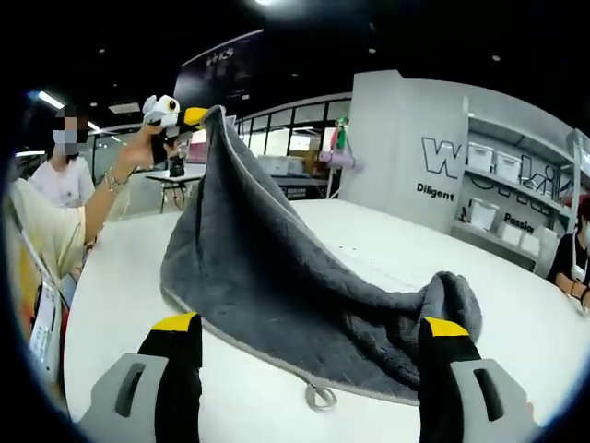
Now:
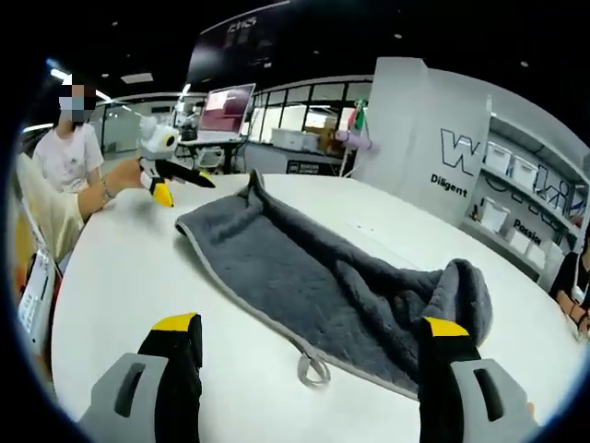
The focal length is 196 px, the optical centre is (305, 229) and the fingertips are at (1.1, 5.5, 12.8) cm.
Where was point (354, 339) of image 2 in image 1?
[353, 363]
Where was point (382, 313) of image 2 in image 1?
[374, 338]
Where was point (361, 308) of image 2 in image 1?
[355, 336]
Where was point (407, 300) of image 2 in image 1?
[398, 320]
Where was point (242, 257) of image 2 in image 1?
[235, 300]
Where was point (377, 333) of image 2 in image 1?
[373, 356]
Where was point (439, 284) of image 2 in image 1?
[425, 301]
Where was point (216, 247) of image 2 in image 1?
[208, 291]
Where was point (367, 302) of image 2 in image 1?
[360, 328]
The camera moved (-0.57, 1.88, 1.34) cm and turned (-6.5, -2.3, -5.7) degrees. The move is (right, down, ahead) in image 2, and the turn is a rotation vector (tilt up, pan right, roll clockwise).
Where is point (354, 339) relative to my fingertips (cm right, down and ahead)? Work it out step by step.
Match in image 1: (353, 363)
Lens distortion: too large to triangulate
Estimated depth ~ 16.8 cm
Right of the camera ~ 4.8 cm
Down from the camera ~ 10.8 cm
From the fingertips = (right, down, depth) - fingertips = (4.8, 10.8, 16.8) - (1.1, 5.5, 12.8) = (3.7, 5.3, 4.0) cm
Is that point where the fingertips would close? no
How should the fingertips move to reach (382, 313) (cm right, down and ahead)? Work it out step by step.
Match in image 1: (374, 338)
Lens distortion: too large to triangulate
Estimated depth ~ 18.3 cm
Right of the camera ~ 8.1 cm
Down from the camera ~ 8.8 cm
From the fingertips = (right, down, depth) - fingertips = (8.1, 8.8, 18.3) - (1.1, 5.5, 12.8) = (7.0, 3.3, 5.5) cm
Is that point where the fingertips would close? no
